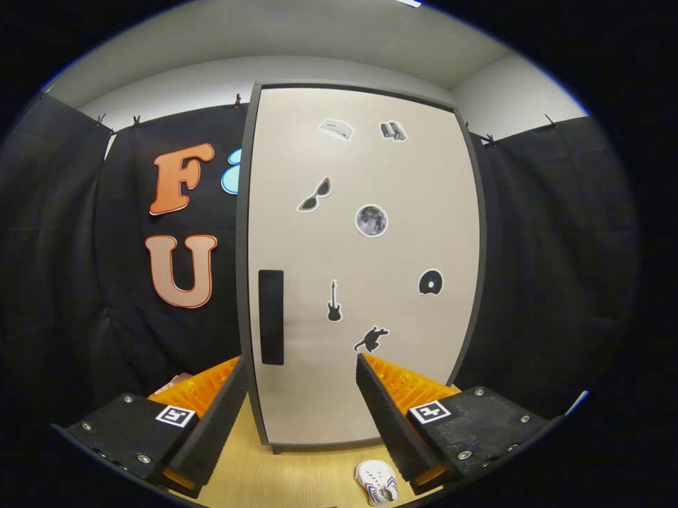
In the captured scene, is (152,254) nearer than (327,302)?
No

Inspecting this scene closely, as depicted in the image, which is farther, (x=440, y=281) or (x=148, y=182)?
(x=148, y=182)

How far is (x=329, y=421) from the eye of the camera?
28.5 centimetres

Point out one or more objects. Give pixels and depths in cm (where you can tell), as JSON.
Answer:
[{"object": "small white shoe", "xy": [377, 482]}, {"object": "tall cream shoe cabinet", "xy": [364, 267], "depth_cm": 27.6}, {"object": "wooden floor", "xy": [291, 477]}, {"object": "black vertical handle", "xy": [272, 317], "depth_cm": 25.9}]

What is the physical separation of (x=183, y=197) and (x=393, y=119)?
73.4 cm

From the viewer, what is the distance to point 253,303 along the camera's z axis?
25.7cm

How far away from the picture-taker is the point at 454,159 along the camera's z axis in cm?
29.3

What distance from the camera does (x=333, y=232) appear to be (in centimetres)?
27.0

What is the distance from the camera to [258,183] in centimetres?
25.6

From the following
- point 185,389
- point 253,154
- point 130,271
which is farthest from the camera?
point 130,271

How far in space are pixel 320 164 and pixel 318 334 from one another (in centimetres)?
24.2

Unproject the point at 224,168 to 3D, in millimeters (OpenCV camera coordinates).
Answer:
(-385, -353, 688)

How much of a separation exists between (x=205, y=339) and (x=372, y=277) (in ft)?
2.342

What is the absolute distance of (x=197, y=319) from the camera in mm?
666

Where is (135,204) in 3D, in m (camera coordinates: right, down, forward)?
(-0.777, -0.238, 0.626)

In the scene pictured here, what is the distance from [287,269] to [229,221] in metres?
0.536

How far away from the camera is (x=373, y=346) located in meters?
0.282

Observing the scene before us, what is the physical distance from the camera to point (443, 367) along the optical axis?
30.2cm
